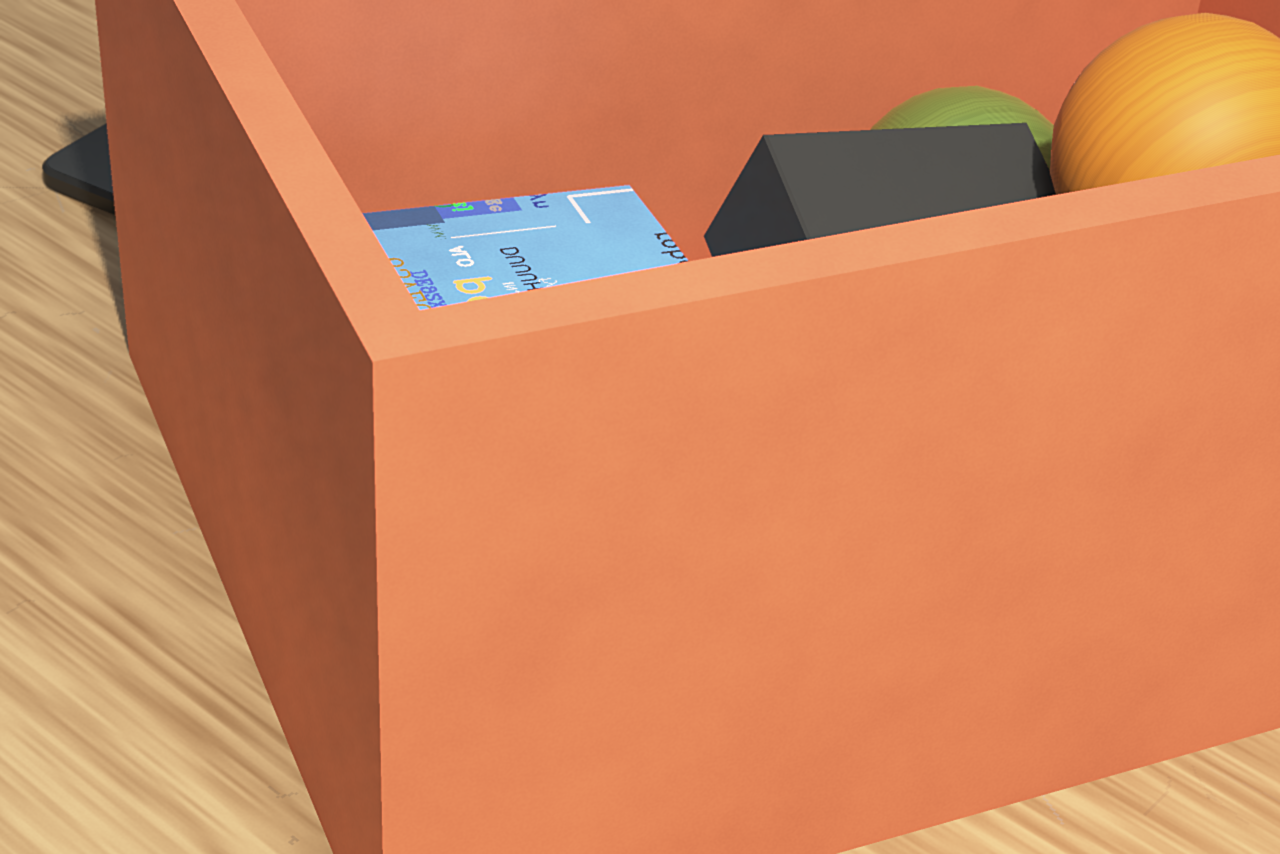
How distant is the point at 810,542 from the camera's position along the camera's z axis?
19.14 inches

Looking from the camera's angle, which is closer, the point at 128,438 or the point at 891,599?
the point at 891,599

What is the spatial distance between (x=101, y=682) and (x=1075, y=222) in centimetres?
27.9

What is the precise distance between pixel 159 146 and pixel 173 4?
62 millimetres

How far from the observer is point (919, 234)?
1.506ft

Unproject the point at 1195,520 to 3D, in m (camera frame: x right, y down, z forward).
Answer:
(0.130, 0.022, 0.533)

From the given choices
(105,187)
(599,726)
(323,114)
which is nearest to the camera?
(599,726)

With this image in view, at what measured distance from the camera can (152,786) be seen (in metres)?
0.559

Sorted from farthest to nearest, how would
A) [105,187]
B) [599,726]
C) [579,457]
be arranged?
[105,187], [599,726], [579,457]

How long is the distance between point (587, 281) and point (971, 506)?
11.2 centimetres

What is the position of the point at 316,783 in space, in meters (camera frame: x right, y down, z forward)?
(-0.077, 0.085, 0.547)

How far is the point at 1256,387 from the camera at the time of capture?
514 mm

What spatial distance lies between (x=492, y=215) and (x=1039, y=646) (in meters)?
0.215

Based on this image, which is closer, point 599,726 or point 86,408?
point 599,726

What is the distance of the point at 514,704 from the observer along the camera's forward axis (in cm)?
47.9

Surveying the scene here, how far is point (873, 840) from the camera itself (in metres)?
0.555

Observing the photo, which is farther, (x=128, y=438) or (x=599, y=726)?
(x=128, y=438)

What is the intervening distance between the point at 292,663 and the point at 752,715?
114mm

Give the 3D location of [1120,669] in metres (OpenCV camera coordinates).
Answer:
(0.117, 0.059, 0.555)

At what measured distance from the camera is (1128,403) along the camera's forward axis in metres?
0.500

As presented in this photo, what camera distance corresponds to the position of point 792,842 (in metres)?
0.543

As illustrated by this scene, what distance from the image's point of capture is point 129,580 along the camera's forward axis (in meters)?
0.620

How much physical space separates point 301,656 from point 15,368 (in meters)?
0.209
